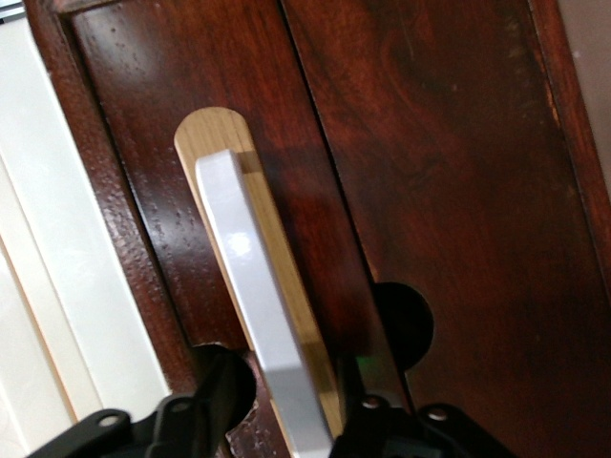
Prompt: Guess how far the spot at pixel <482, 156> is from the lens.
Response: About 6.1 in

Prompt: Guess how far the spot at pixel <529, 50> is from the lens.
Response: About 5.9 in

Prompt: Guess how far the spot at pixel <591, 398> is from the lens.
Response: About 6.6 in

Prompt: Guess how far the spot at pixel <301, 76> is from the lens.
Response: About 5.8 in

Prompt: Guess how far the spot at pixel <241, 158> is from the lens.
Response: About 5.6 in

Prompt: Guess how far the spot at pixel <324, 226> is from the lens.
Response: About 6.0 in

